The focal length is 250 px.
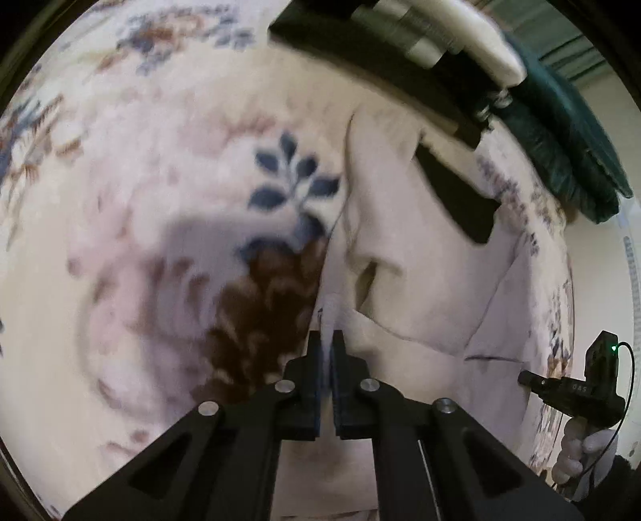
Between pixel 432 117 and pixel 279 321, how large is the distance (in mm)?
273

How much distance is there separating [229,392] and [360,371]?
72 mm

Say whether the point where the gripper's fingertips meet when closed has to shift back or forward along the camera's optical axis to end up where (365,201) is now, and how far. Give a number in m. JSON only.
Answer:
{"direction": "forward", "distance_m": 0.029}

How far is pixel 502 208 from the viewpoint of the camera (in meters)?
0.269

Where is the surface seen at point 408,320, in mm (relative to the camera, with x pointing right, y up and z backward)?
(59, -36, -158)

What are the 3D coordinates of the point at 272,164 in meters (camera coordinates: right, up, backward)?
(-0.032, 0.064, -0.143)

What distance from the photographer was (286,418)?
0.220ft

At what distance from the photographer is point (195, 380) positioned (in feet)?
0.345

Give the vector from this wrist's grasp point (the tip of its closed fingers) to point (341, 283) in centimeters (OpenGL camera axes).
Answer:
(1.2, 2.5, -1.6)

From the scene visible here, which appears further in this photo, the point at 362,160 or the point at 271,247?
the point at 362,160

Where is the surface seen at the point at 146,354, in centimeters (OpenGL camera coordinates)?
(-9.0, -4.5, -9.6)

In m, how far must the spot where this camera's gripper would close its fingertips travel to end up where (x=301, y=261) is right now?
0.041

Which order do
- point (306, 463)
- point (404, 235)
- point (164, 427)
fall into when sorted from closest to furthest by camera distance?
1. point (164, 427)
2. point (306, 463)
3. point (404, 235)

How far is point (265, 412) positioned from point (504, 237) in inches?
12.88

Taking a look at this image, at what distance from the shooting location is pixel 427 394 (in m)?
0.147

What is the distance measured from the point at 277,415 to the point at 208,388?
63mm

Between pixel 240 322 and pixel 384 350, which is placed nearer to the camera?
pixel 240 322

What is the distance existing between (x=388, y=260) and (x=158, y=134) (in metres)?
0.174

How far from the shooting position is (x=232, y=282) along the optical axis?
12.3 centimetres

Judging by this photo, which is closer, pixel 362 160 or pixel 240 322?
pixel 240 322

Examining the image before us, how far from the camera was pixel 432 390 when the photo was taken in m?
0.149

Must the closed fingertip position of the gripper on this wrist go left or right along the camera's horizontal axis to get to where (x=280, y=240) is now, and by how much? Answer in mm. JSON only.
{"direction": "left", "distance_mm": 24}

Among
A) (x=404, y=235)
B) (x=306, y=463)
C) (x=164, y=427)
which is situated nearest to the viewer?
(x=164, y=427)

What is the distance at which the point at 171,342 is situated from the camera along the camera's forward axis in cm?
10.4

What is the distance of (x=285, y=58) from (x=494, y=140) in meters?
0.391

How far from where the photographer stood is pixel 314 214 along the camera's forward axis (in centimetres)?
14.8

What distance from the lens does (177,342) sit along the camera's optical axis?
0.105m
